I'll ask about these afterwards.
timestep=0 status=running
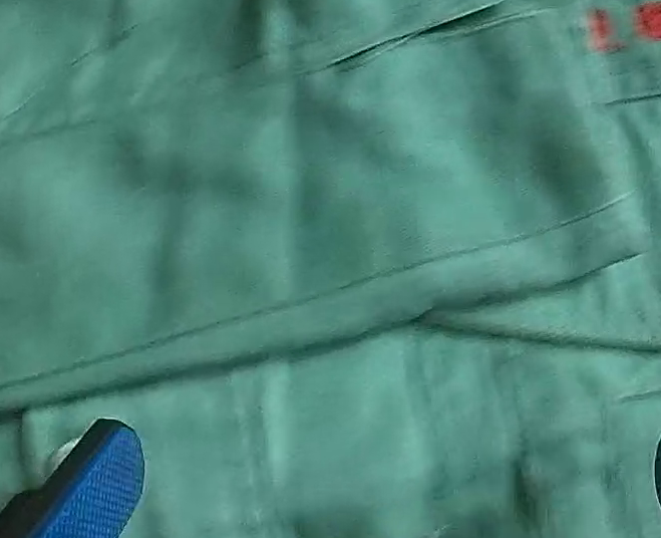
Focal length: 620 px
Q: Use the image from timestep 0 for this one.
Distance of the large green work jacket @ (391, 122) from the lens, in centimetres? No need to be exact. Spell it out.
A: twenty-four centimetres
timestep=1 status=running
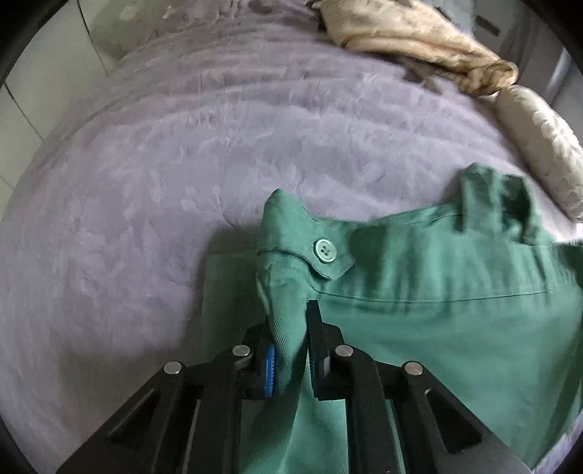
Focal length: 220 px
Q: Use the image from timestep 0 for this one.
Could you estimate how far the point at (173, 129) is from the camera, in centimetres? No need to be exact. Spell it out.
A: twenty-five centimetres
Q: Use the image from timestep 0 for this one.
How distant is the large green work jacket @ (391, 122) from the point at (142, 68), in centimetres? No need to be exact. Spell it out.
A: twelve centimetres
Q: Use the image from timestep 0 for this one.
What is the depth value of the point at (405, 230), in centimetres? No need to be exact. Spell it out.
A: twenty-three centimetres
